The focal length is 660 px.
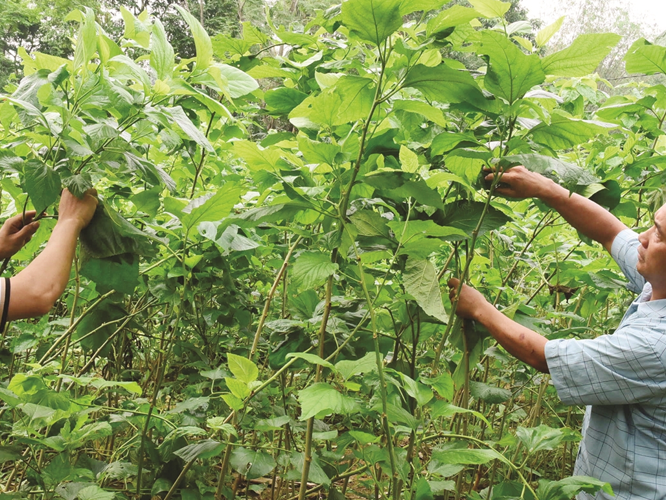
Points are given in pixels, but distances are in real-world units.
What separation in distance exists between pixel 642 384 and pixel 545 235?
2.17ft

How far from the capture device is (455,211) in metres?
1.42

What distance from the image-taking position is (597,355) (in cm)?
151

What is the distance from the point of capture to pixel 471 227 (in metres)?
1.39

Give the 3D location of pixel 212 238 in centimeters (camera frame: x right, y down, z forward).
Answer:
(-26, -2, 140)

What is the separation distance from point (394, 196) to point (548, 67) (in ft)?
1.22

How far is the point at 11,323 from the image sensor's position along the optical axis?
2.25 m

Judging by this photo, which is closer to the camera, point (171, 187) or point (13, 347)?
point (171, 187)

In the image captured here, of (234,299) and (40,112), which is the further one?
(234,299)

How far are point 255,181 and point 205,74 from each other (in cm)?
39

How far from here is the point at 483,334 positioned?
1.57 m

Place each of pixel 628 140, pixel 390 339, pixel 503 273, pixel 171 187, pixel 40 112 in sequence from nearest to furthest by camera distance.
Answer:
pixel 40 112, pixel 171 187, pixel 390 339, pixel 628 140, pixel 503 273

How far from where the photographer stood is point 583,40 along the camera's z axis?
4.29 ft

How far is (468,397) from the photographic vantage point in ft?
5.17

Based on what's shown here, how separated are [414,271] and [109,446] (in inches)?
64.3

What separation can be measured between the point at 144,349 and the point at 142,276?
1.79ft

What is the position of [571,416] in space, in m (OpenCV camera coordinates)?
(0.91, 0.64, 2.56)

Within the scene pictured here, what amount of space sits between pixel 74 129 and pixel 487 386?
1116 millimetres

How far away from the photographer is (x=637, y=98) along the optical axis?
1886 mm

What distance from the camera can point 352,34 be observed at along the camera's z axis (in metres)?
1.17

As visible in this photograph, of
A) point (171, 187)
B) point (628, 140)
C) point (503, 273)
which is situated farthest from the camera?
point (503, 273)

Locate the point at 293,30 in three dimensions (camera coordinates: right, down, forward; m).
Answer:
(-0.11, -0.61, 1.87)
